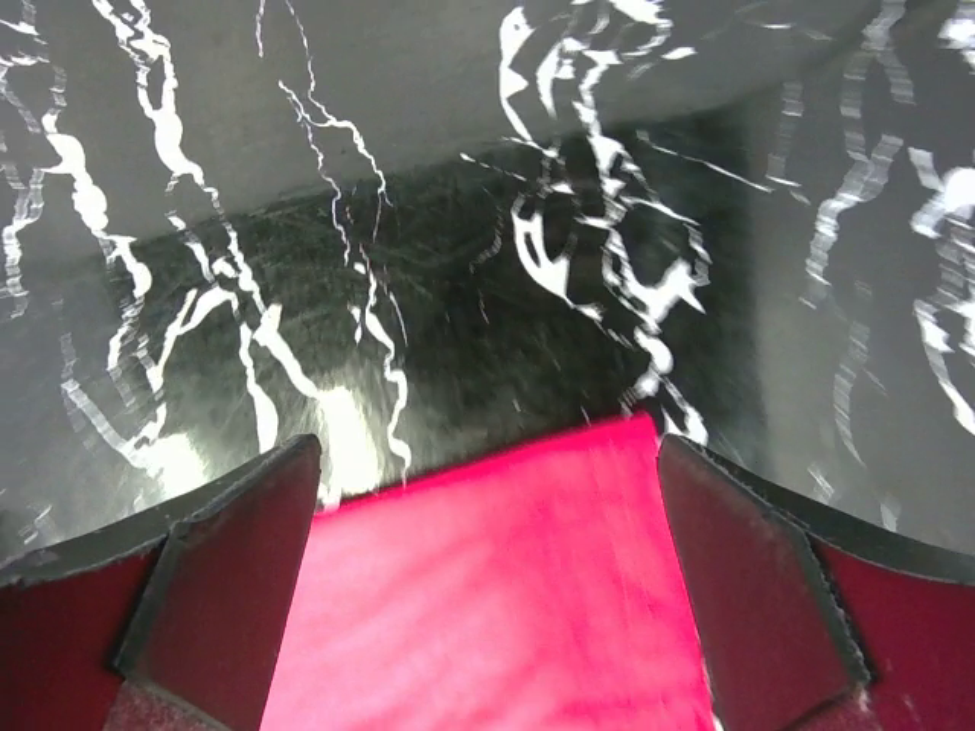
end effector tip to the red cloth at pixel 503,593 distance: 3 inches
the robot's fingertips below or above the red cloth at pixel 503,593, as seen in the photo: above
